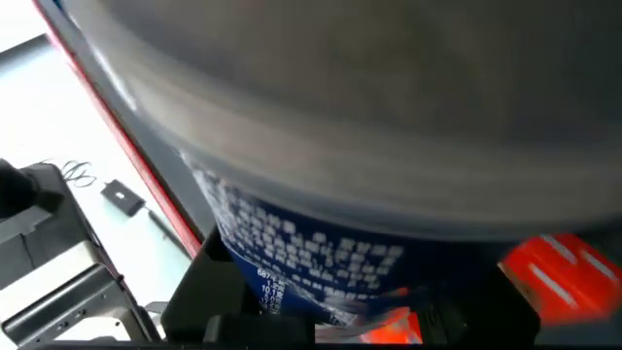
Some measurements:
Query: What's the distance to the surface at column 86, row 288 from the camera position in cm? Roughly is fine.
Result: Around 48 cm
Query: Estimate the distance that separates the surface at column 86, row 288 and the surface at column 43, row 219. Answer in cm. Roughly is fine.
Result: Around 15 cm
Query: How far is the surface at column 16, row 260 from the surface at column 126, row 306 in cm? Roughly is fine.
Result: Around 18 cm
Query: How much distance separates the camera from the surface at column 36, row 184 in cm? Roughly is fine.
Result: Around 54 cm
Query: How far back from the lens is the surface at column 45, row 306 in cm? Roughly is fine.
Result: Around 46 cm
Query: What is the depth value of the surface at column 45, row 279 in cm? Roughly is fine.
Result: Around 47 cm
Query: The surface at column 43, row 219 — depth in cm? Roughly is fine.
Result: Around 52 cm
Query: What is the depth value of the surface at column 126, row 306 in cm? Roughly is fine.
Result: Around 48 cm
